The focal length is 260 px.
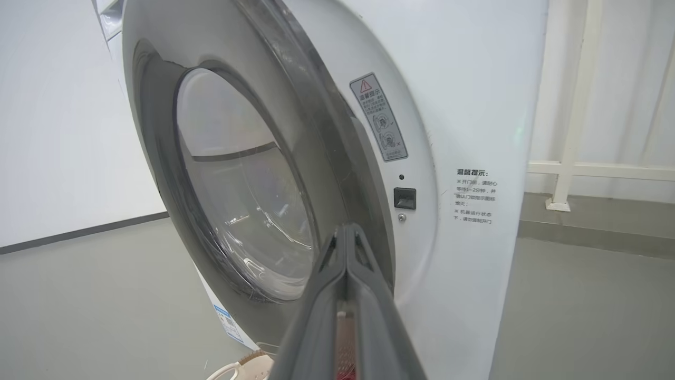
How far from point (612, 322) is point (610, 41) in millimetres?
872

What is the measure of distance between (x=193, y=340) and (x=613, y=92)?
1586 millimetres

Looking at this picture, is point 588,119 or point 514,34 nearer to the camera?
point 514,34

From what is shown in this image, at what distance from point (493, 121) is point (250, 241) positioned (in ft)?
1.36

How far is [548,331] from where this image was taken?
0.62 m

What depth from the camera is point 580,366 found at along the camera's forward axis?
52.9 centimetres

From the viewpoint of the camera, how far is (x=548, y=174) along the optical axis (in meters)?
1.04

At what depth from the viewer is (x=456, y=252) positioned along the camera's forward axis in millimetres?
248

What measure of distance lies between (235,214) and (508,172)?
420mm

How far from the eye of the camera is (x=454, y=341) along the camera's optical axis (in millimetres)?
294

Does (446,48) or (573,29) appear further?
(573,29)

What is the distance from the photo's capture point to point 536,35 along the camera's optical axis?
16.2 centimetres

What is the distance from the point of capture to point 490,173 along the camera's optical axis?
207 mm

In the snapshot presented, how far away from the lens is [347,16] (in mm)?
220

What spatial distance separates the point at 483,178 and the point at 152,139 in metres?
0.45

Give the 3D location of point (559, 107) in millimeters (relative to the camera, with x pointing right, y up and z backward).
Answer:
(830, 383, -930)

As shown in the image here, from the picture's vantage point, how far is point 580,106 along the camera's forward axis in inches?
33.39

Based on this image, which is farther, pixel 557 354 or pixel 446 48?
pixel 557 354

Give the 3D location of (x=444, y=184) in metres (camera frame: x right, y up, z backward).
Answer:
(0.096, 0.024, -0.229)

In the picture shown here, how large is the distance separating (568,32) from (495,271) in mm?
1105

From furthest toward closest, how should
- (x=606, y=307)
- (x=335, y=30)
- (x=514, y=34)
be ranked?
(x=606, y=307)
(x=335, y=30)
(x=514, y=34)

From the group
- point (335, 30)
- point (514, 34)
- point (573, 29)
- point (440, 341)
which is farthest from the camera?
point (573, 29)

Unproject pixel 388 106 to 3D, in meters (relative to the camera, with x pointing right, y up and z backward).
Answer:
(0.049, 0.098, -0.244)
